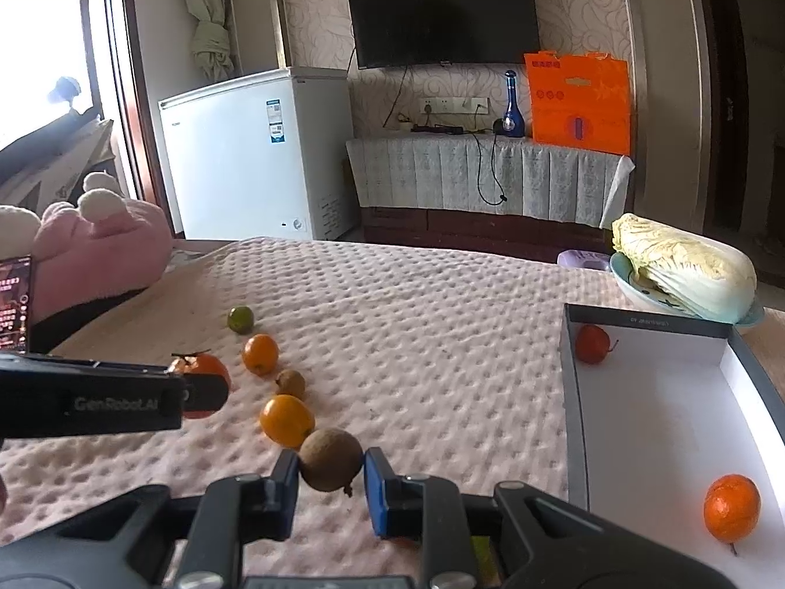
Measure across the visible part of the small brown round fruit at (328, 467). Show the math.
Real size ≈ 2.0 cm
Endpoints: (325, 491), (335, 429)
Apparent size = √((335 - 325)² + (491 - 429)²) = 63 px
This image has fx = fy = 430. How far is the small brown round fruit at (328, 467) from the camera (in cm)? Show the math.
Depth = focal length · real size / apparent size = 430 · 2.0 / 63 = 13.7 cm
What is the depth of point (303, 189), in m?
1.772
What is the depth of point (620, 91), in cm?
106.4
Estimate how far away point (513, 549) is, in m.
0.069
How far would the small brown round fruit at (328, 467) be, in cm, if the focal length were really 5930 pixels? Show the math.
Depth = focal length · real size / apparent size = 5930 · 2.0 / 63 = 188.3 cm
